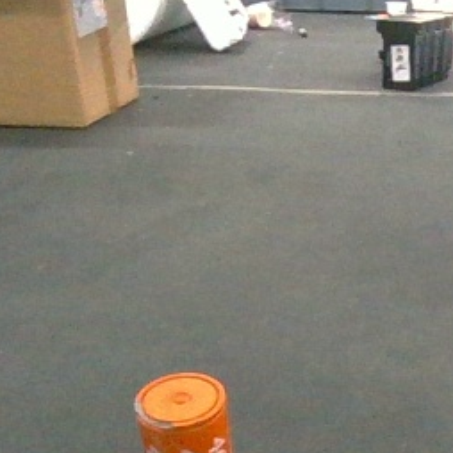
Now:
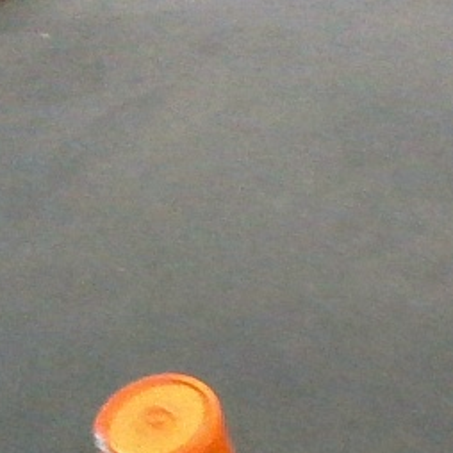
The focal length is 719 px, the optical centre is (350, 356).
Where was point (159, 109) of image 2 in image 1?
[213, 217]
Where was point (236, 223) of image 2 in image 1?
[260, 304]
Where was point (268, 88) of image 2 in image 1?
[304, 211]
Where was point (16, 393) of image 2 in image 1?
[67, 400]
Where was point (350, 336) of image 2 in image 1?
[336, 392]
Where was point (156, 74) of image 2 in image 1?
[214, 191]
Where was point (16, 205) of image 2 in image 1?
[87, 272]
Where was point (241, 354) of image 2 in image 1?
[248, 394]
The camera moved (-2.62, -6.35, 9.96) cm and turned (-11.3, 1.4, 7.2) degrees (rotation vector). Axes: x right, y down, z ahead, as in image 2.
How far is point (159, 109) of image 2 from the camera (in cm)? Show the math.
Same point in image 1: (213, 217)
Lens distortion: small
Corrected for the turn = (213, 217) rotated by (11.3, -1.4, -7.2) degrees = (159, 82)
Shift in y = 82 − 109 = -27 px
Pixels from centre = 82 − 356 = -274 px
Depth = (focal length × move down − pixels from centre × move ahead) ÷ shift = (719 × (-6.35) − (-274) × 9.96) ÷ (-27) = (-4565.65 − (-2729.04)) ÷ (-27) = -1836.61 ÷ (-27) = 68.0 cm
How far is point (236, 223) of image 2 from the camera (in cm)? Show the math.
Same point in image 1: (260, 304)
Lens distortion: small
Corrected for the turn = (260, 304) rotated by (11.3, -1.4, -7.2) degrees = (224, 171)
Shift in y = 171 − 223 = -52 px
Pixels from centre = 171 − 356 = -185 px
Depth = (focal length × move down − pixels from centre × move ahead) ÷ shift = (719 × (-6.35) − (-185) × 9.96) ÷ (-52) = (-4565.65 − (-1842.6)) ÷ (-52) = -2723.05 ÷ (-52) = 52.4 cm
